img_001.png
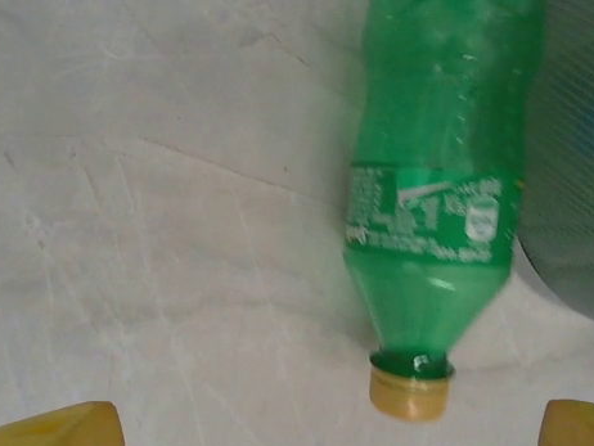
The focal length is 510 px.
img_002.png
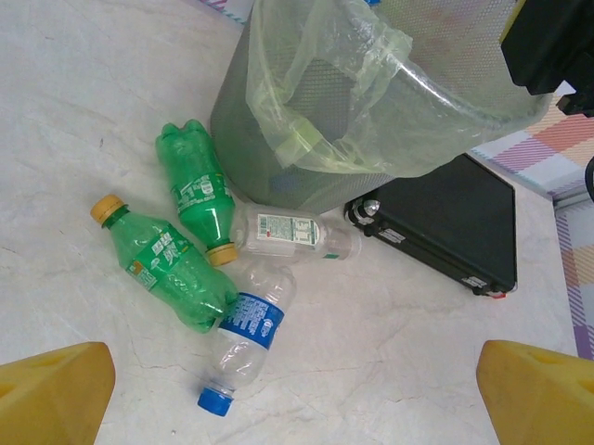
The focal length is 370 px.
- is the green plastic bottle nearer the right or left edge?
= left
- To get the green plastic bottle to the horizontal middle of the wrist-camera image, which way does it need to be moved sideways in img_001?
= left
